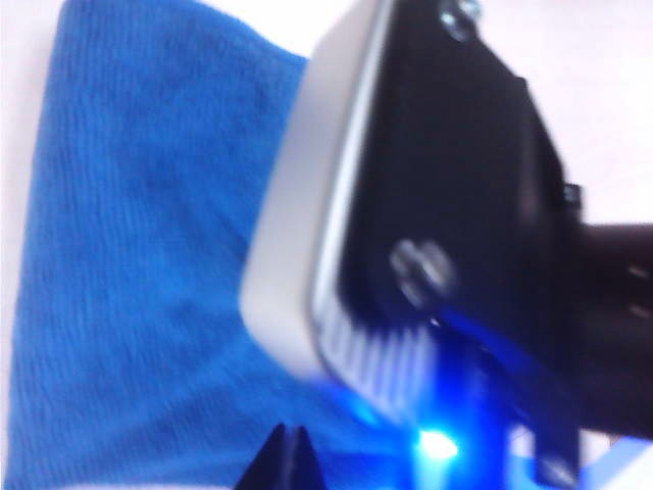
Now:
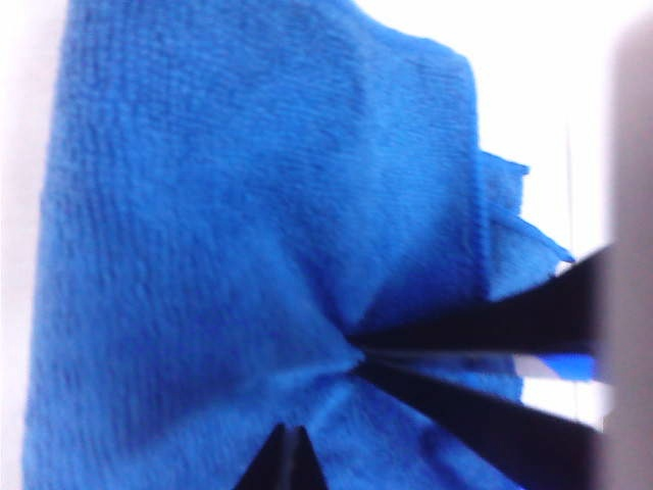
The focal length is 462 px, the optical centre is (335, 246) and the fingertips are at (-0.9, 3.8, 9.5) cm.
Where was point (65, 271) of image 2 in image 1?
[45, 199]
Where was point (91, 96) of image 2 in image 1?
[65, 86]
